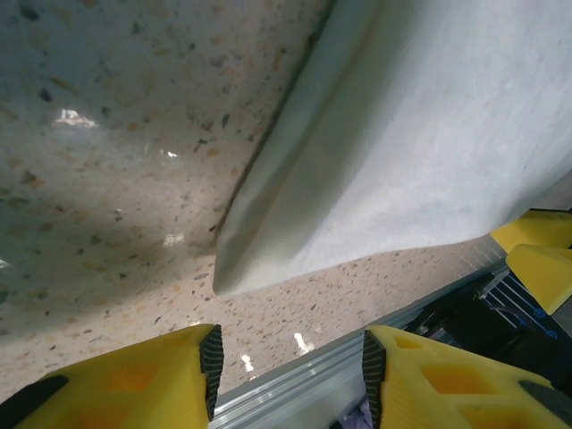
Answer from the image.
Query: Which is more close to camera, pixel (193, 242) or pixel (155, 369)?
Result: Pixel (155, 369), I think.
